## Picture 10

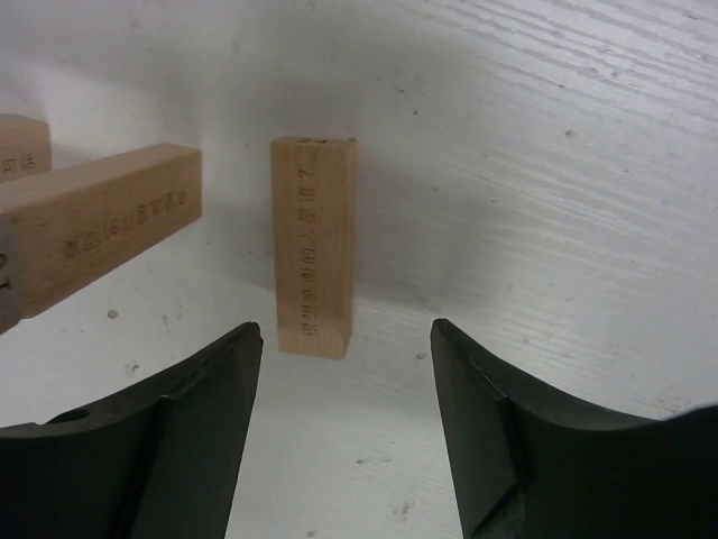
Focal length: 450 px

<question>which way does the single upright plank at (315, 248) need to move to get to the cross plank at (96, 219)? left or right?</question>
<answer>left</answer>
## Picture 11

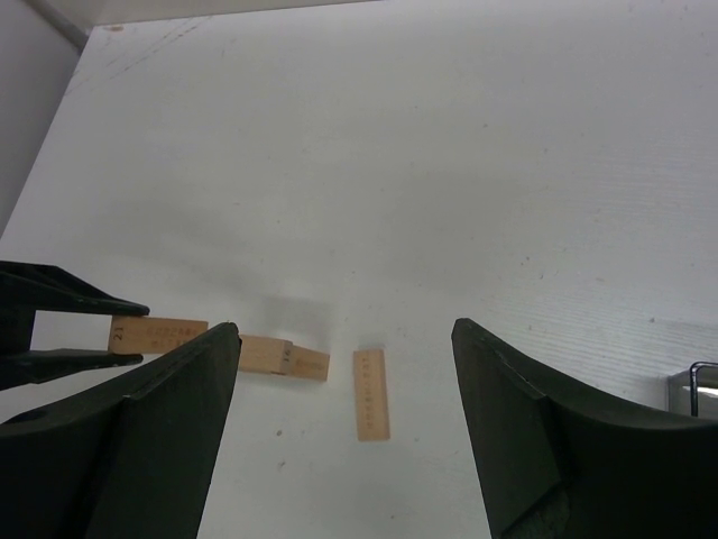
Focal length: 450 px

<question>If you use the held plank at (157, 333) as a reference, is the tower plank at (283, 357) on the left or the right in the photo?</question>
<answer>right</answer>
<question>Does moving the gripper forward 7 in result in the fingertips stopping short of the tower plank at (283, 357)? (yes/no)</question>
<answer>no</answer>
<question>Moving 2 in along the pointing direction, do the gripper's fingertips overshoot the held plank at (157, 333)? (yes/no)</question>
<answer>no</answer>
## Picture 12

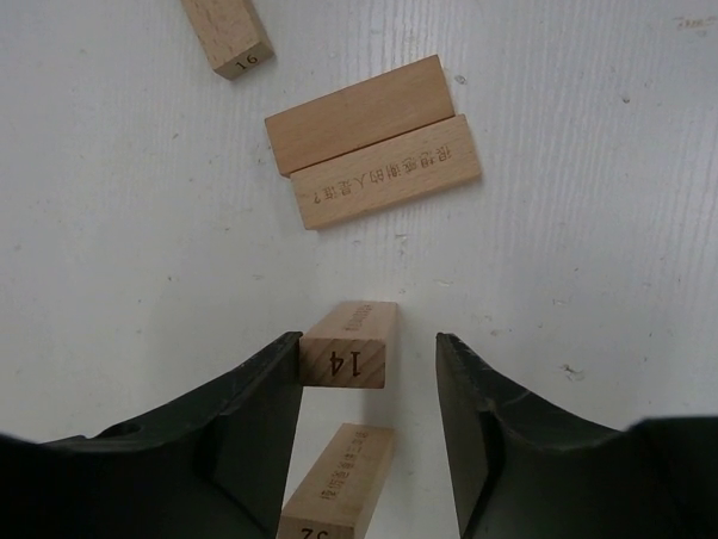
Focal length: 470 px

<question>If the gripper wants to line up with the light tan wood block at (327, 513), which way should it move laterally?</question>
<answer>left</answer>
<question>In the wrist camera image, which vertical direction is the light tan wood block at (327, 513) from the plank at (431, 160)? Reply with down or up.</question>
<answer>down</answer>
